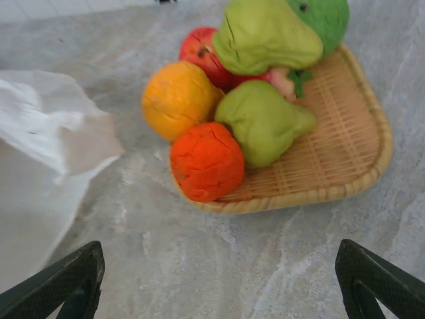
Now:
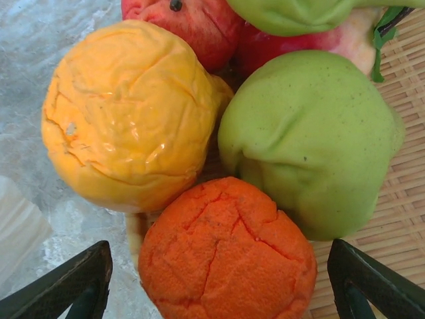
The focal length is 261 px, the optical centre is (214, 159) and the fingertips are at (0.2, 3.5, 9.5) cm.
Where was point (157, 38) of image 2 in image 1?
[189, 66]
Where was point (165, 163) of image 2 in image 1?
[187, 110]
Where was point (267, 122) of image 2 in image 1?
[231, 104]
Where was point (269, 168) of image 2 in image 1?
[232, 123]
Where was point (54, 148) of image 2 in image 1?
[146, 107]
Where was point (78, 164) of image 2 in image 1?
[156, 111]
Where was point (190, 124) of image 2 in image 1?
[199, 98]
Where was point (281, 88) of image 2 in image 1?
[238, 91]
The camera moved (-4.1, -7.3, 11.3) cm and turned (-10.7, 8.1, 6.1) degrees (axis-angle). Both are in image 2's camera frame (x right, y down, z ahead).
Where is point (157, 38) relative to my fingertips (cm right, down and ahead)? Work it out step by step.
Match in image 1: (189, 66)
Lens distortion: small, but there's too little parallax to triangulate reliably
Estimated depth ~ 8.0 cm
Right of the camera = (x - centre x) * depth / focal length = (157 - 214) * 8.0 / 261 = -1.7 cm
Down from the camera = (y - centre y) * depth / focal length = (38 - 159) * 8.0 / 261 = -3.7 cm
Offset = (right, down, depth) - fingertips = (-1.7, -3.7, 8.0) - (0.2, 3.5, 9.5) = (-1.9, -7.2, -1.5) cm
Between the fingers? no
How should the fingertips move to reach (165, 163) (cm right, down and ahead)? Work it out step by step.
Match in image 1: (187, 110)
Lens distortion: small
Corrected for the turn = (187, 110) rotated by (10.7, -8.1, -6.1) degrees = (138, 61)
Shift in y = 61 - 163 = -102 px
Pixels from centre = 61 - 159 = -98 px
Depth = (focal length * move down - pixels from centre * move ahead) / shift = (261 * (-7.3) - (-98) * 11.3) / (-102) = (-1905.3 - (-1107.4)) / (-102) = -797.9 / (-102) = 7.8 cm
Right of the camera = (x - centre x) * depth / focal length = (165 - 214) * 7.8 / 261 = -1.5 cm
Down from the camera = (y - centre y) * depth / focal length = (163 - 159) * 7.8 / 261 = 0.1 cm
Offset = (right, down, depth) - fingertips = (-1.5, 0.1, 7.8) - (0.2, 3.5, 9.5) = (-1.7, -3.4, -1.7) cm
Between the fingers? no
